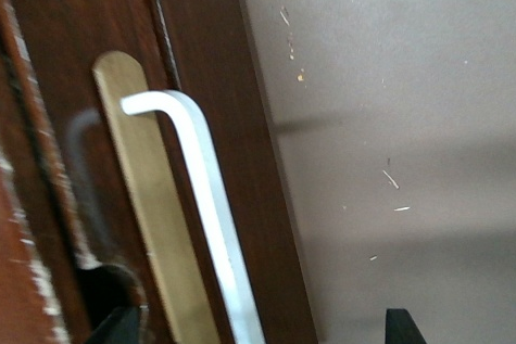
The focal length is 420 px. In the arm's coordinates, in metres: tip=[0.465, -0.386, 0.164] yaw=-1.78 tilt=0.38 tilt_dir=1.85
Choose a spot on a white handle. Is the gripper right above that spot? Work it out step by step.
White handle: pixel (188, 117)
Where the gripper would land: (351, 184)
Error right in the picture: about -0.037 m
Error up in the picture: about 0.076 m
Picture right, in the arm's axes = (cos(yaw), sin(yaw)) = (cos(-1.78), sin(-1.78)) = (-0.208, -0.978)
Picture up, in the arm's axes = (-sin(yaw), cos(yaw)) = (0.978, -0.208)
Move = error right * picture right + error up * picture up = -0.037 * (-0.208, -0.978) + 0.076 * (0.978, -0.208) = (0.082, 0.020) m
New position = tip + move = (0.465, -0.386) + (0.082, 0.020) = (0.547, -0.366) m
Length of the move = sqrt(0.082^2 + 0.020^2) = 0.084 m
Lined up (within 0.02 m)? 0.084 >= 0.02, so no
